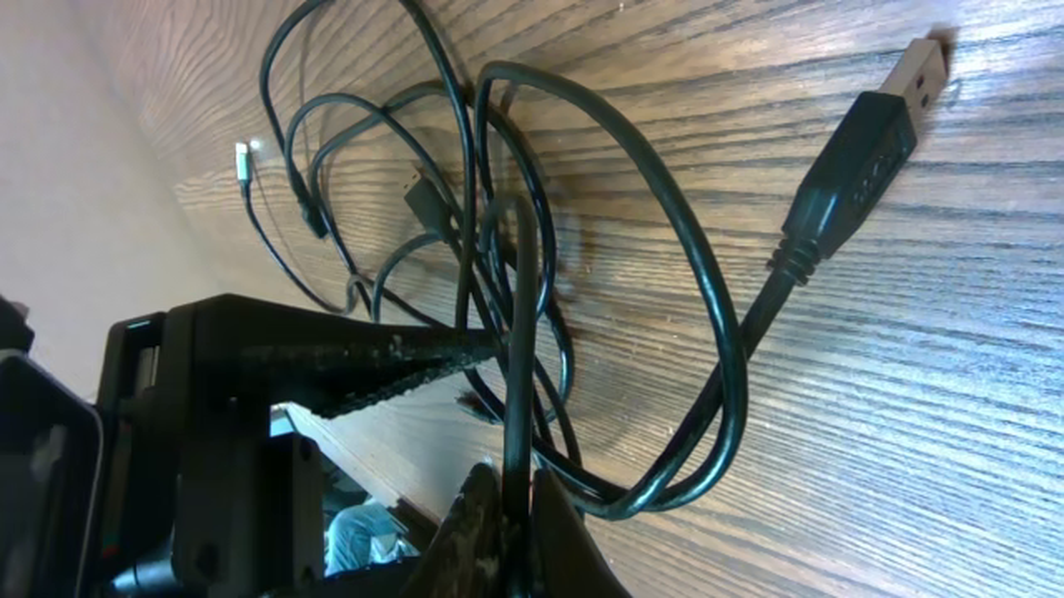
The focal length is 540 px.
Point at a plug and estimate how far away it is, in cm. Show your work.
Pixel: (870, 147)
Edge pixels: (787, 271), (939, 43)
Span in pixels = sqrt((939 - 787)^2 + (271 - 43)^2) = 274 px
Real span ≈ 4.8 cm
Depth = focal length * real span / span in pixels = 540 * 4.8 / 274 = 9.5 cm
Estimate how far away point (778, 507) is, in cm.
18.3
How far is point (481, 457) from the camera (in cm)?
35.5
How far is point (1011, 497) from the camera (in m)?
0.13
